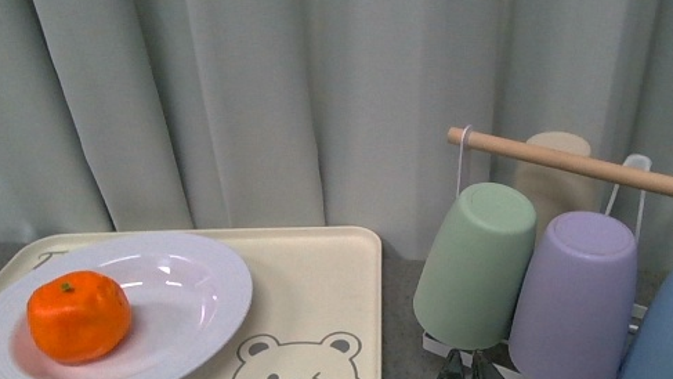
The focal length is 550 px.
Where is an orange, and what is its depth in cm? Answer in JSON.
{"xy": [79, 314], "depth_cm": 43.0}
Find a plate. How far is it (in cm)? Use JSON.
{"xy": [187, 318], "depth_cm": 49.9}
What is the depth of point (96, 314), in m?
0.438
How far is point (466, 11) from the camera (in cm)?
45.9
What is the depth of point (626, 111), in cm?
52.4
